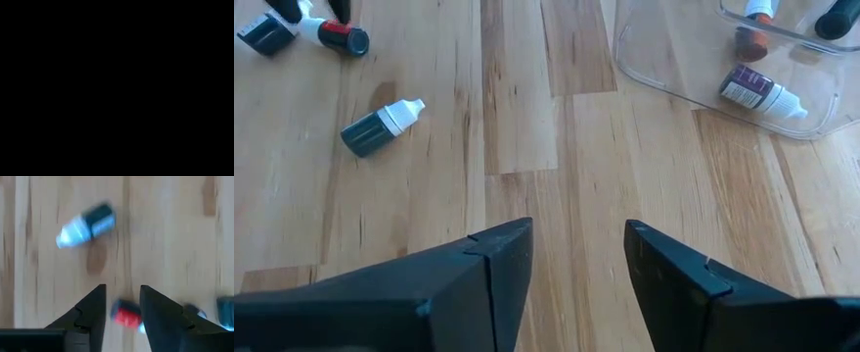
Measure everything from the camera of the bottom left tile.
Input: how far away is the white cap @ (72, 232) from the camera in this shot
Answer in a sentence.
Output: That's 13.1 cm.
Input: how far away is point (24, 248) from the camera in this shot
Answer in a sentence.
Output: That's 13.9 cm.
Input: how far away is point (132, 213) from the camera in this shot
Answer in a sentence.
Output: That's 15.3 cm.
